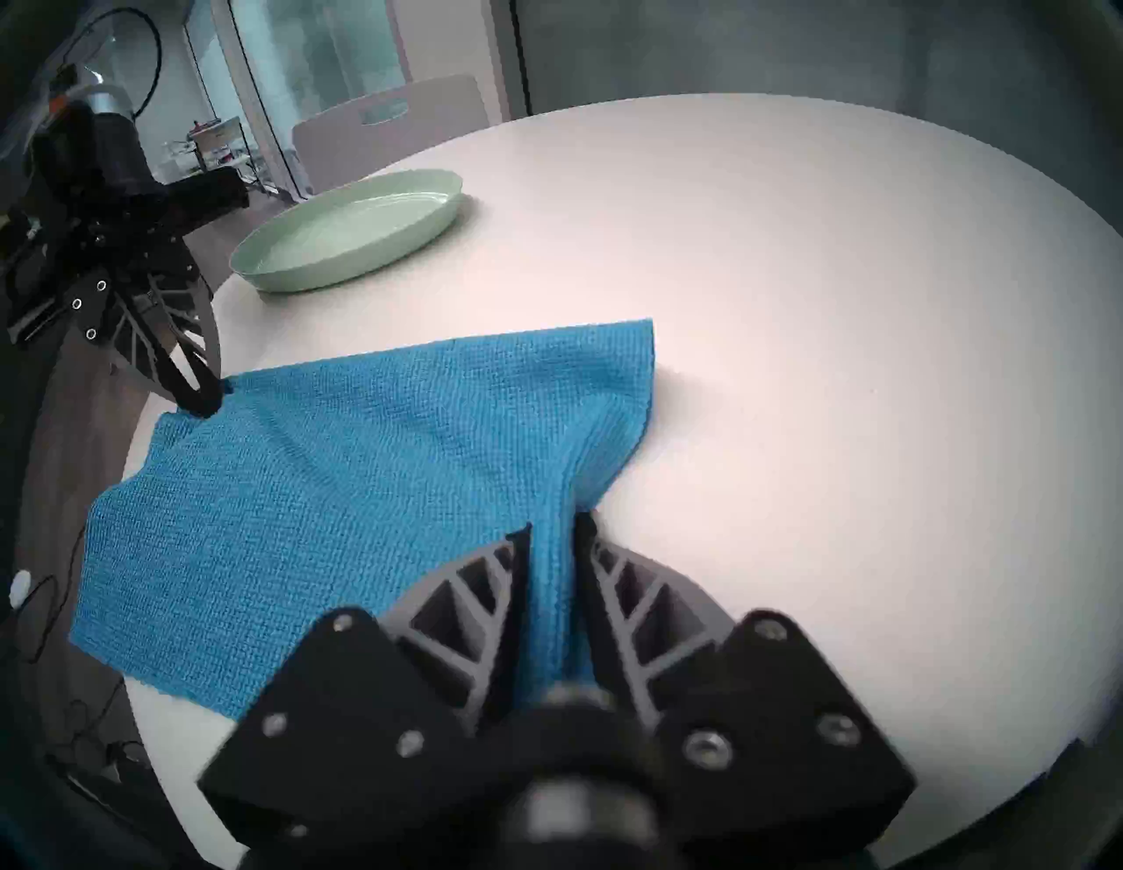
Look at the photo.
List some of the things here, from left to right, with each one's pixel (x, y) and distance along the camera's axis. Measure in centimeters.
1. white chair: [344, 143]; 80.4 cm
2. light green plate: [352, 229]; 33.0 cm

